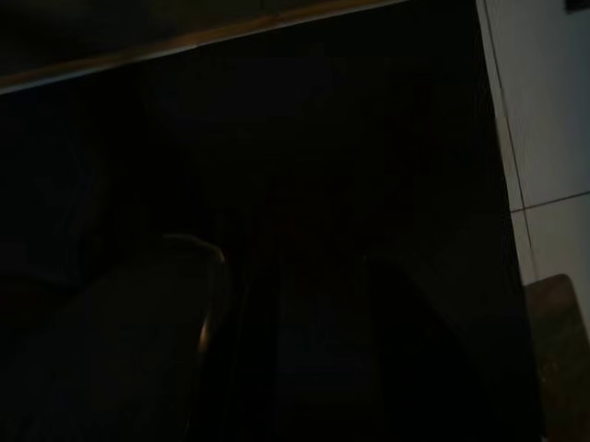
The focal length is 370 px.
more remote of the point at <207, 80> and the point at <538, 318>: the point at <538, 318>
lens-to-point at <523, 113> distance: 74.6 centimetres
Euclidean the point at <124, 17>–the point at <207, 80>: 15.6 centimetres
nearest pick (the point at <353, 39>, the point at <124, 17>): the point at <124, 17>
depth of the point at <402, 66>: 66.5 centimetres
